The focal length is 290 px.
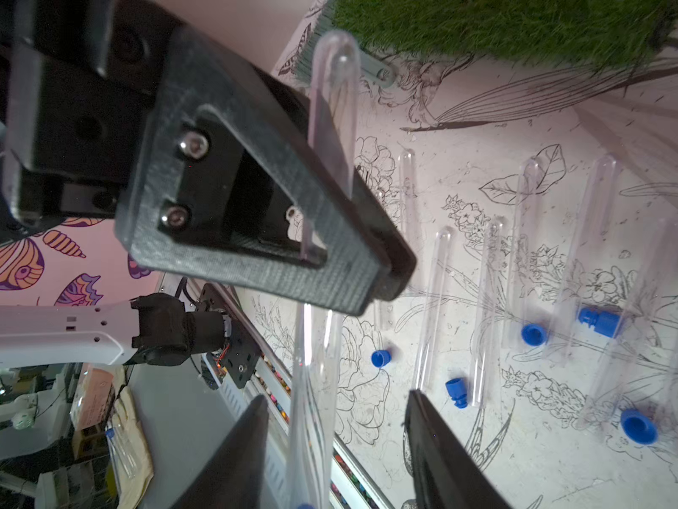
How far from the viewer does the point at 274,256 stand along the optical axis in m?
0.08

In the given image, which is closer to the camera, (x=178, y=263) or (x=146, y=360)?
(x=178, y=263)

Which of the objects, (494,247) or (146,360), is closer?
(494,247)

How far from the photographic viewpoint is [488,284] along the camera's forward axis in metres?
0.26

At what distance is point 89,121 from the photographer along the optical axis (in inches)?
2.90

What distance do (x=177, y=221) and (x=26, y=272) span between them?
70.7cm

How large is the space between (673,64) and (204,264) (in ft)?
1.07

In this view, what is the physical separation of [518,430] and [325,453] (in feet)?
0.72

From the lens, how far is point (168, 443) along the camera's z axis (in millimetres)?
579

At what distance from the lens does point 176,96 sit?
0.07 m

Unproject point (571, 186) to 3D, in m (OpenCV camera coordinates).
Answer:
(0.186, -0.051, 0.228)

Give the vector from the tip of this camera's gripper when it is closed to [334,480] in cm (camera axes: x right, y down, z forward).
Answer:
(-0.5, 19.4, 23.8)

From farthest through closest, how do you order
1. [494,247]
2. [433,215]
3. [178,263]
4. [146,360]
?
[146,360] > [433,215] > [494,247] > [178,263]

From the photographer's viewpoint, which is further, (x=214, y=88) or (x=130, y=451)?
(x=130, y=451)

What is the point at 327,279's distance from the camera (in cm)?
7.0

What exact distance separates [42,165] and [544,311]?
0.29m

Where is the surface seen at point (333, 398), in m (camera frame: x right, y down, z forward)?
(-0.002, 0.042, 0.091)

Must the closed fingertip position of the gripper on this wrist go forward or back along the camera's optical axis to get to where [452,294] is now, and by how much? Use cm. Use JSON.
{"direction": "forward", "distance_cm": 18.0}

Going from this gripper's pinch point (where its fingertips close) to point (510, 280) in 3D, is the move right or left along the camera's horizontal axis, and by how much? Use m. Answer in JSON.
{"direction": "right", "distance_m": 0.146}

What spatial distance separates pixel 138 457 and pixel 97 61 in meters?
0.81

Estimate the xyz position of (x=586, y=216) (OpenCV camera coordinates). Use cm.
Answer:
(18.8, -2.7, 21.7)

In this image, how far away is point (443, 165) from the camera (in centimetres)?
29.6

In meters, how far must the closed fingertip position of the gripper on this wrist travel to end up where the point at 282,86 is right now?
0.10

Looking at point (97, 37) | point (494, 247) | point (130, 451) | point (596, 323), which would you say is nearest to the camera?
point (97, 37)

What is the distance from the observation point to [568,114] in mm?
235

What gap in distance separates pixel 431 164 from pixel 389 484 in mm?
311

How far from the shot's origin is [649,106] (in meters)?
0.21
